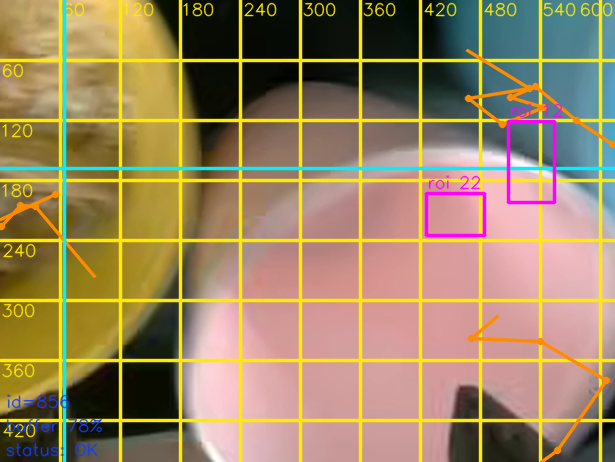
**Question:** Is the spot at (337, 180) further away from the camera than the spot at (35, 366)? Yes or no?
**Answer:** no

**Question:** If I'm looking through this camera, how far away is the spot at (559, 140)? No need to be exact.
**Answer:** roughly 120 mm

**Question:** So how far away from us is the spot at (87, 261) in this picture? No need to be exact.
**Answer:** roughly 159 mm

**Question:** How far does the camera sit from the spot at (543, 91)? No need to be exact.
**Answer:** roughly 123 mm

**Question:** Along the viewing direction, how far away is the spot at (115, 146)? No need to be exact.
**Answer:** roughly 159 mm

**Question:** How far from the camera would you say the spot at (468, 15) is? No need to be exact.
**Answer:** roughly 161 mm

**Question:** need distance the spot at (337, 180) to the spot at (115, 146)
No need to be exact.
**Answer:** roughly 77 mm

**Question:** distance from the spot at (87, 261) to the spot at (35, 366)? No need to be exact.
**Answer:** roughly 28 mm

